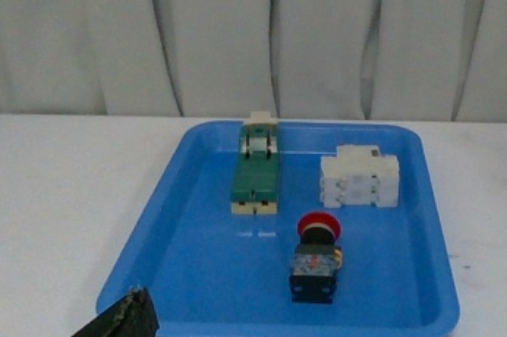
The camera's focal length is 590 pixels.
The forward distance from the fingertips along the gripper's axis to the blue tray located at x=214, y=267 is 12.7 inches.
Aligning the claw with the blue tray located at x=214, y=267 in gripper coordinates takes 4.2 inches to the left and 10.0 inches down.
